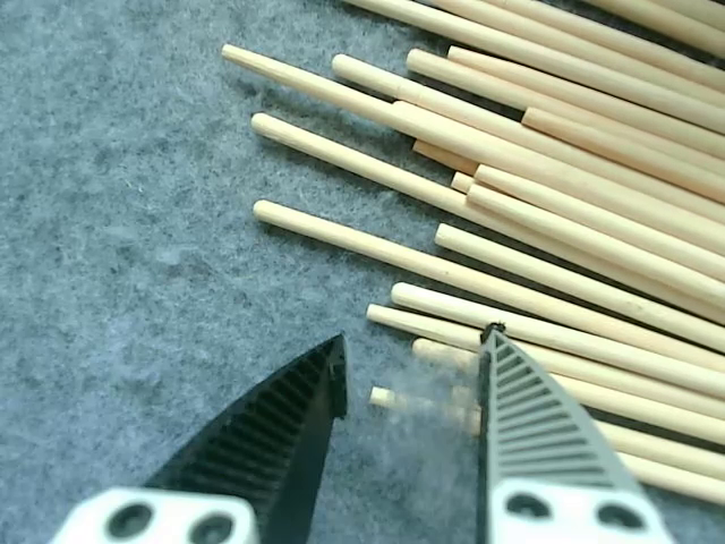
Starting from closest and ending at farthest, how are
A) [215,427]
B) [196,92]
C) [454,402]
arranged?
[215,427]
[454,402]
[196,92]

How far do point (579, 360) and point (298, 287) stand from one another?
76 millimetres

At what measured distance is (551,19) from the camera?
0.455 ft

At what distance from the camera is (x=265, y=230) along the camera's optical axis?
14.3cm

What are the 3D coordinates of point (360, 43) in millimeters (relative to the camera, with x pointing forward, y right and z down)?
(146, 0, -64)

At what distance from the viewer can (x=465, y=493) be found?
12.6 cm

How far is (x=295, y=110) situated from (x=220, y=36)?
3.2cm

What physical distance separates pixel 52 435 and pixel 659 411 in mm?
162

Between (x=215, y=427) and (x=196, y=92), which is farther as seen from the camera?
(x=196, y=92)

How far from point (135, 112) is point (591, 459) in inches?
5.71

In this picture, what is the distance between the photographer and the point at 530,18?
0.140 metres

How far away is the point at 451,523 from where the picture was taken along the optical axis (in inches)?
5.07

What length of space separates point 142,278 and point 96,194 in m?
0.029

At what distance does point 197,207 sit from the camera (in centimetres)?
14.5

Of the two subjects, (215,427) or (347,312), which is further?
(347,312)

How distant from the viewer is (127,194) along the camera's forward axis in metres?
0.148

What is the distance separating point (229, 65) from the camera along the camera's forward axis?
14.9 cm

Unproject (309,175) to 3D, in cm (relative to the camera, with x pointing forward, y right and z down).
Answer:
(14.4, -1.4, -2.7)

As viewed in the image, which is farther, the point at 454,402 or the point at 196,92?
the point at 196,92

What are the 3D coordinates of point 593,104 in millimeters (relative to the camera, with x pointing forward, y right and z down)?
(136, 61, -44)

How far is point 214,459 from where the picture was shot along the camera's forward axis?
0.288 feet

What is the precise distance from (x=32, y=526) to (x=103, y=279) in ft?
0.233

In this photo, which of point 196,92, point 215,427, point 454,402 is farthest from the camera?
point 196,92
